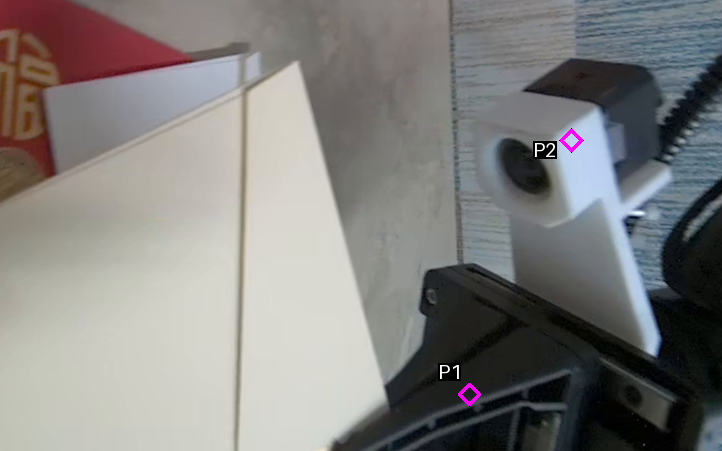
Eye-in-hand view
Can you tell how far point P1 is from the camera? about 0.194 m
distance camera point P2 about 0.173 m
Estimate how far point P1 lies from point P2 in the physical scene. about 0.078 m
